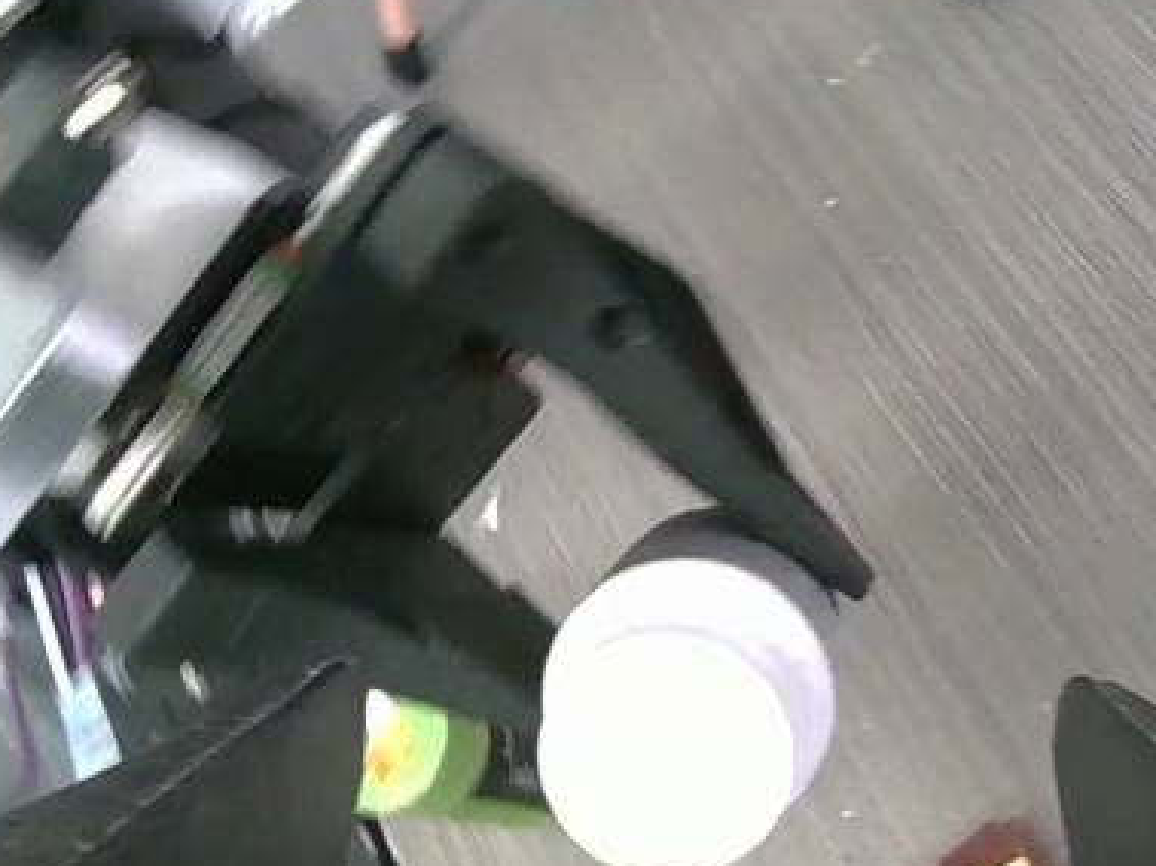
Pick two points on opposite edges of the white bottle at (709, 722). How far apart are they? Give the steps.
Physical span ≈ 4.8 cm
Edges: (571, 612), (800, 795)
Span in pixels = sqrt((800 - 571)^2 + (795 - 612)^2) = 293 px
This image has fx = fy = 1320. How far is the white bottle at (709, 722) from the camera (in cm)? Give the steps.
Depth = focal length * physical span / span in pixels = 1320 * 4.8 / 293 = 21.6 cm
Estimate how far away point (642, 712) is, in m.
0.20
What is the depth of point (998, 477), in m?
0.48
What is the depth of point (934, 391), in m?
0.49
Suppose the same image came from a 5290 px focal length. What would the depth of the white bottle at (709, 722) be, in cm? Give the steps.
Depth = focal length * physical span / span in pixels = 5290 * 4.8 / 293 = 86.7 cm
